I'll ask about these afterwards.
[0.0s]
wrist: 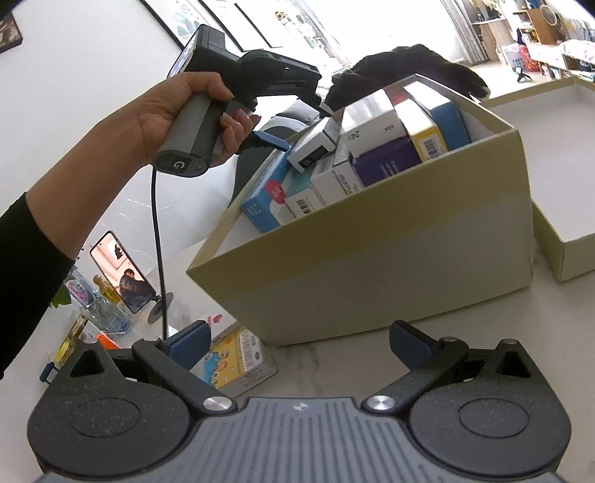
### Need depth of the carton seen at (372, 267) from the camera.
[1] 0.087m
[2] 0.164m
[2] 0.164m

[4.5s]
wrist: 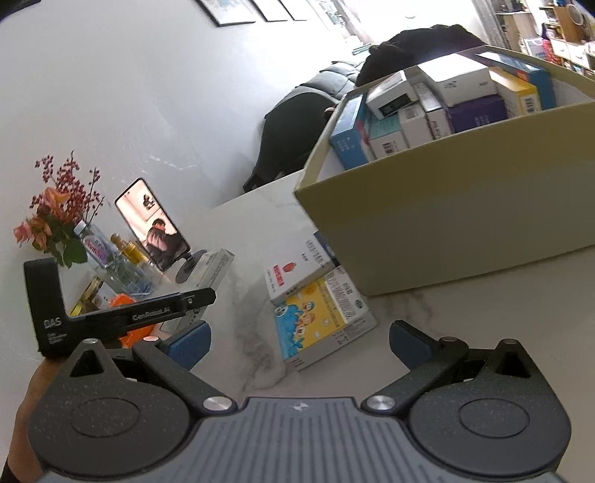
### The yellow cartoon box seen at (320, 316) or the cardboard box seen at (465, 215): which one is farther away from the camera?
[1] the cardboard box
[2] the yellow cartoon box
[2] the yellow cartoon box

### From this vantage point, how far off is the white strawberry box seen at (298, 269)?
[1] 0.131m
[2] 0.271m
[2] 0.271m

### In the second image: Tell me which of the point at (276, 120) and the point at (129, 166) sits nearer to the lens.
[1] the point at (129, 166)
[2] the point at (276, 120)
[1] the point at (129, 166)

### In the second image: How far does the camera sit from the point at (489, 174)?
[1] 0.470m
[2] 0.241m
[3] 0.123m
[3] 0.123m

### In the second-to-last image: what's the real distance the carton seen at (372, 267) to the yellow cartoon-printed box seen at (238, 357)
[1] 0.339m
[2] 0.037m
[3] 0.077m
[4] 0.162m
[4] 0.162m

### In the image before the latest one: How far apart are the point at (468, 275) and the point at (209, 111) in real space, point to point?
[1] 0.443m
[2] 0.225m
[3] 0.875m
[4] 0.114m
[2] 0.225m

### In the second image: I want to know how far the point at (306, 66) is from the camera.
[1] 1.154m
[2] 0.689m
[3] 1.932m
[3] 1.932m

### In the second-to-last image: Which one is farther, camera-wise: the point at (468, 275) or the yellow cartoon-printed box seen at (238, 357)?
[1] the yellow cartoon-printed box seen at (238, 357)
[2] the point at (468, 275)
[1] the yellow cartoon-printed box seen at (238, 357)

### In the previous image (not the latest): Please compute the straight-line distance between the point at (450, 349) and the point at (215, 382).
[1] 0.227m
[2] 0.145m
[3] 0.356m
[1] 0.227m

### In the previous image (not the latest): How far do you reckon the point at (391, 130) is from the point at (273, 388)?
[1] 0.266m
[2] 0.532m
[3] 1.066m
[1] 0.266m

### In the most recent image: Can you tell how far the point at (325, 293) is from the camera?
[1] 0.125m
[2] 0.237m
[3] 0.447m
[2] 0.237m

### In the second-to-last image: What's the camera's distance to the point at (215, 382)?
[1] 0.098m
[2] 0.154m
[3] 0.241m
[3] 0.241m

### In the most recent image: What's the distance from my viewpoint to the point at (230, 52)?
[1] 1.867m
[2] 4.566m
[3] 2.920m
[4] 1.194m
[4] 1.194m

